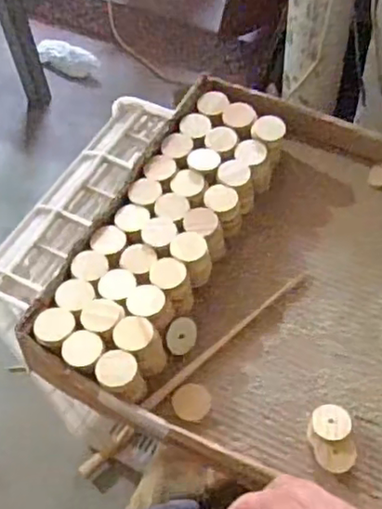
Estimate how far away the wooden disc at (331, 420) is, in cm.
55.8
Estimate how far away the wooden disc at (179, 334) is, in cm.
60.4
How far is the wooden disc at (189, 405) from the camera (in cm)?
58.1
